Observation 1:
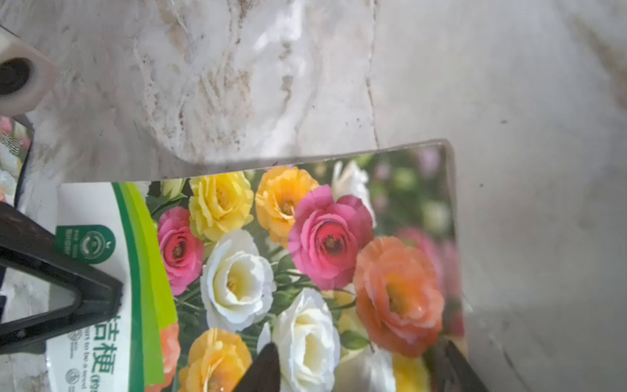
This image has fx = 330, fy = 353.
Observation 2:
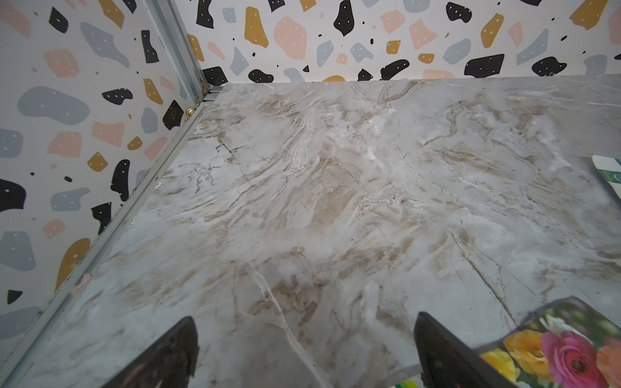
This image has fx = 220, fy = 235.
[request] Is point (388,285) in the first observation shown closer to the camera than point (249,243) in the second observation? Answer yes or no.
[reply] Yes.
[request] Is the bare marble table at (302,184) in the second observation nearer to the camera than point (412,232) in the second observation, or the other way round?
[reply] Point (412,232) in the second observation.
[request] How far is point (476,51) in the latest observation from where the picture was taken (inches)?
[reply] 13.9 inches.
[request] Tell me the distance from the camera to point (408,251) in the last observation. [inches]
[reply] 7.5 inches.
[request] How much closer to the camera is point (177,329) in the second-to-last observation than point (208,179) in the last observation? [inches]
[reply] 4.5 inches.
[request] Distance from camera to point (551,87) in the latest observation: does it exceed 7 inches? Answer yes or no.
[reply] Yes.
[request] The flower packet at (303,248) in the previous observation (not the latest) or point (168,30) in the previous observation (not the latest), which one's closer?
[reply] The flower packet at (303,248) in the previous observation (not the latest).
